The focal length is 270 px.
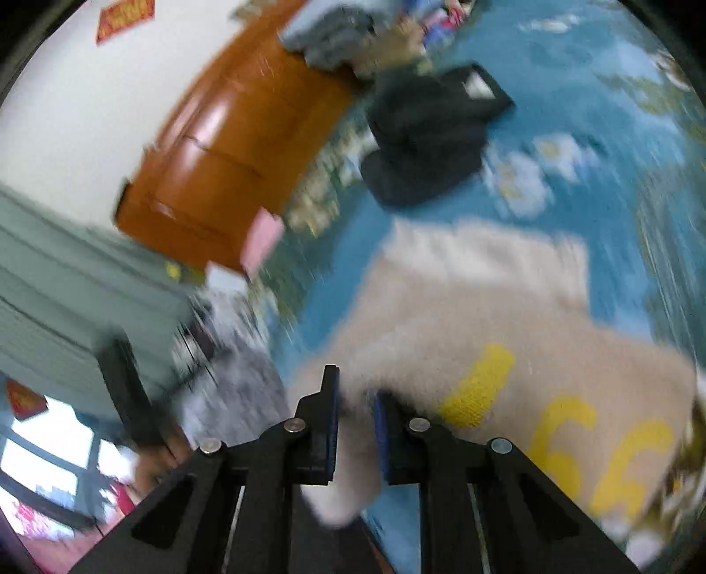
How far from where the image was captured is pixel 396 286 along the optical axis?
37.3 centimetres

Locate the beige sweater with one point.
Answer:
(486, 318)

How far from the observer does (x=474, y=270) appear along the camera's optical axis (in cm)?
28.3

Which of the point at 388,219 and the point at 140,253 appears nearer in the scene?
the point at 388,219

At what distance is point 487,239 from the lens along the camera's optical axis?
0.28 m

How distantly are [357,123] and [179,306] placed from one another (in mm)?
1066

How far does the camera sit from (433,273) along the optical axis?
0.33m

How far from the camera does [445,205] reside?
0.36 m

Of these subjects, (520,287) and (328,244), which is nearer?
(520,287)

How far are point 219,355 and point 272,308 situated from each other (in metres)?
0.24

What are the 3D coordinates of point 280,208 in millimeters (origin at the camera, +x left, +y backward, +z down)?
(276, -979, -369)

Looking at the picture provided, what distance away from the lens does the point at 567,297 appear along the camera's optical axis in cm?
18.1

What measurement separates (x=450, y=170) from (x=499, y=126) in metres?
0.12

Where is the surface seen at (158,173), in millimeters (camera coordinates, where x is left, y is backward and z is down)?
(721, -729, -485)

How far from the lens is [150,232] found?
79.6 centimetres

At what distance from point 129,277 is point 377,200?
1.10 meters

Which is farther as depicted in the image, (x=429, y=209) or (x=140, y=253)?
(x=140, y=253)

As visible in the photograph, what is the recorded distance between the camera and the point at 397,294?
0.37m
